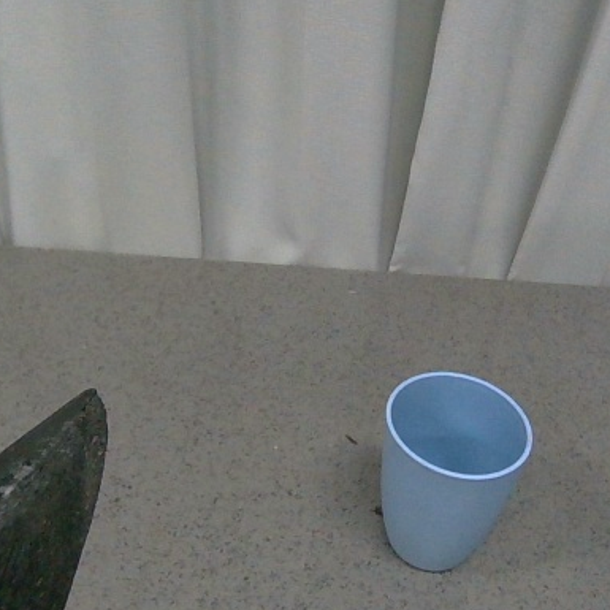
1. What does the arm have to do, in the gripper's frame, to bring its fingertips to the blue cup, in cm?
right by 8.4, then down by 20.3, then forward by 22.1
